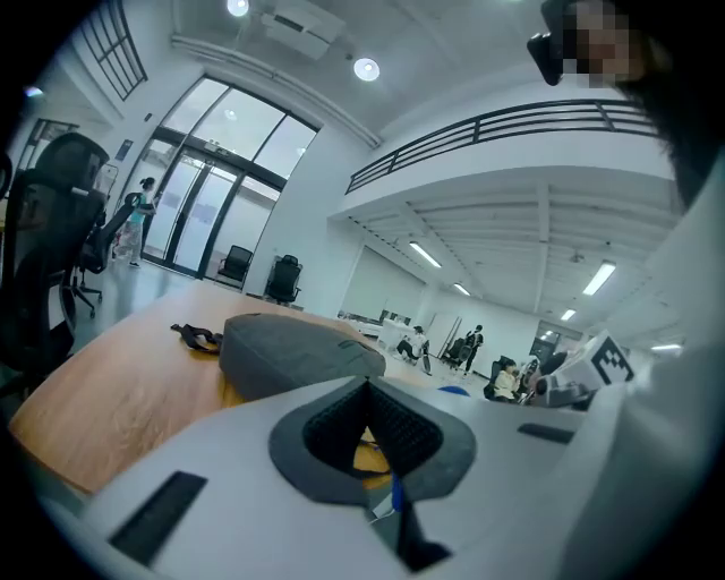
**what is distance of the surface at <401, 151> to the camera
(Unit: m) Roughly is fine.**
2.7 m

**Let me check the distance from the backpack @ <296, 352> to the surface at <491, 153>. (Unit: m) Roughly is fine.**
2.1 m

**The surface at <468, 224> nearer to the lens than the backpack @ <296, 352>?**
nope

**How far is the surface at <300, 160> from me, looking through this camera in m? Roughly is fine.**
3.2 m

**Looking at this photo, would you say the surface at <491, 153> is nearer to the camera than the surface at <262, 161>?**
yep

